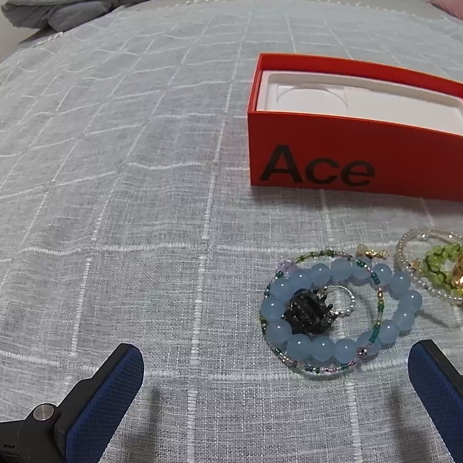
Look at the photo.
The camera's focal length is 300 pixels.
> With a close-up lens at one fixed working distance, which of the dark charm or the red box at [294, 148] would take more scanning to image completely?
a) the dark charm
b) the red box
b) the red box
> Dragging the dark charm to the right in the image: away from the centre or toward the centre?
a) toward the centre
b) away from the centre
b) away from the centre
